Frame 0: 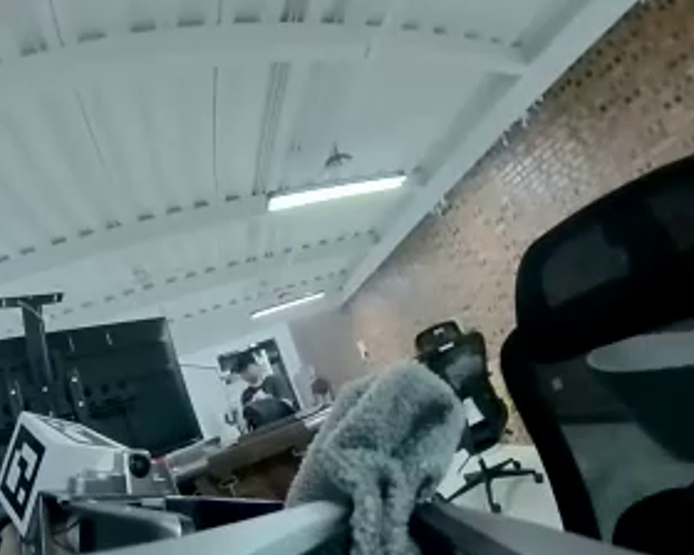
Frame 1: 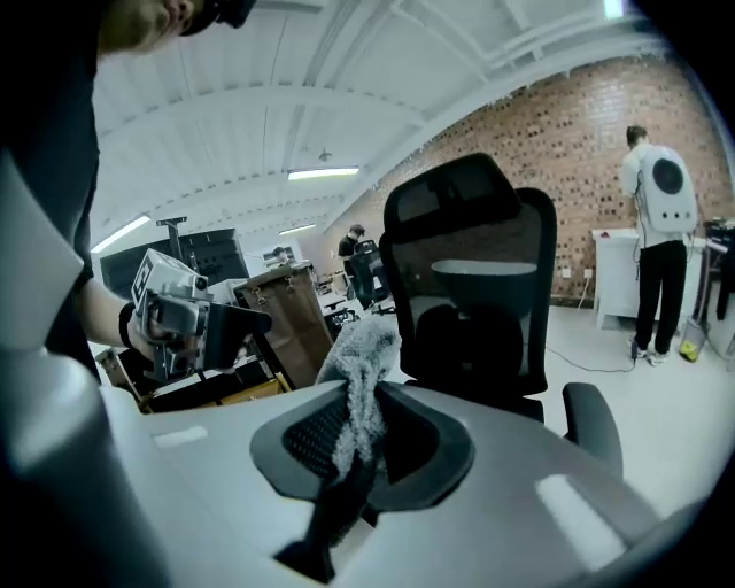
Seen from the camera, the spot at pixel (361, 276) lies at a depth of 2.30 metres.
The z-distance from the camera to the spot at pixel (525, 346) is 0.35 metres.
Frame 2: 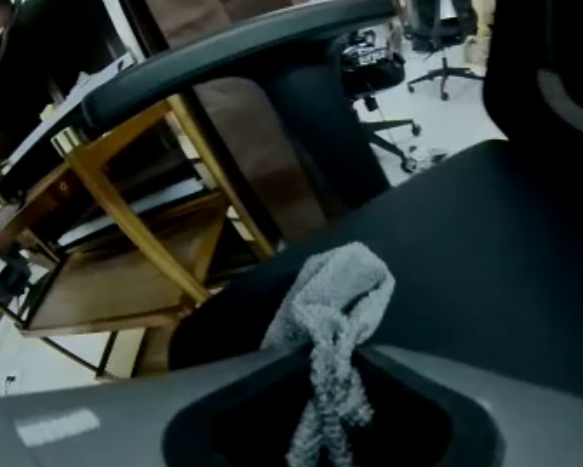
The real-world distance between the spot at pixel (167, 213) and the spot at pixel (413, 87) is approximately 2.12 metres.
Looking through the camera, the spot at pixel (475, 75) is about 1.65 metres away.
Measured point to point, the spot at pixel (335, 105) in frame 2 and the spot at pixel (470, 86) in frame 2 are 2.31 metres apart.
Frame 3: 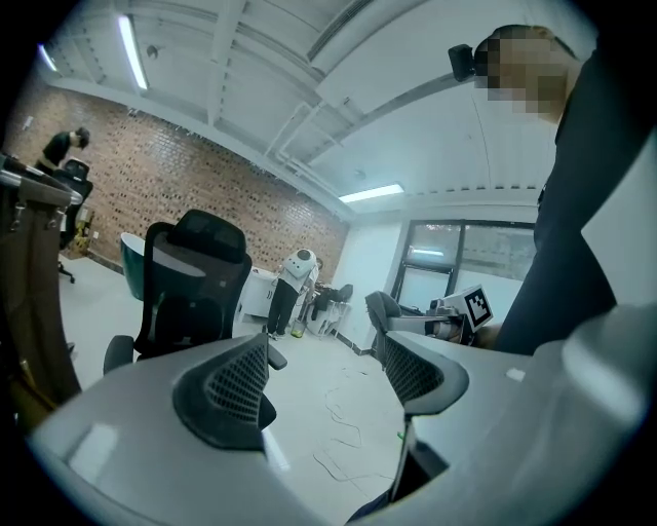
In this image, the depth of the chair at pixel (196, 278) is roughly 0.58 metres.
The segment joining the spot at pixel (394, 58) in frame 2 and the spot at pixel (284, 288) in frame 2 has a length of 1.11 metres.
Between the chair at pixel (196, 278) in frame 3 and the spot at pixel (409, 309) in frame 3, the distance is 2.86 metres.
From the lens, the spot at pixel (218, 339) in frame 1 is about 0.16 metres away.
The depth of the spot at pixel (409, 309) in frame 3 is 2.47 metres.
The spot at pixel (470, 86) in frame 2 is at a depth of 1.65 metres.
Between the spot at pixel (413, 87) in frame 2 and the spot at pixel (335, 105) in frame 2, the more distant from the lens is the spot at pixel (413, 87) in frame 2.
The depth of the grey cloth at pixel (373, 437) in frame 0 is 0.10 metres.
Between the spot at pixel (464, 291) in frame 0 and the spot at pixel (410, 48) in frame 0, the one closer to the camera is the spot at pixel (410, 48) in frame 0.
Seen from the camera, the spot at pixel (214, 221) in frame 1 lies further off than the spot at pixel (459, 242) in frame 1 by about 2.46 metres.
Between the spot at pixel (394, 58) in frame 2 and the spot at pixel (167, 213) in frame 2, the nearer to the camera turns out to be the spot at pixel (167, 213) in frame 2.
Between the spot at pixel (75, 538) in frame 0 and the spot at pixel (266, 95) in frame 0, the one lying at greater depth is the spot at pixel (266, 95) in frame 0.
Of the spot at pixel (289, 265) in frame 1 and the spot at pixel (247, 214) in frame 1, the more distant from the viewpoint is the spot at pixel (247, 214) in frame 1.
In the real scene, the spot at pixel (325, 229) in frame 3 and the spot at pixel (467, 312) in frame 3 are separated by 3.36 metres, point to point.
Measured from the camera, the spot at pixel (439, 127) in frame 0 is 3.22 metres away.
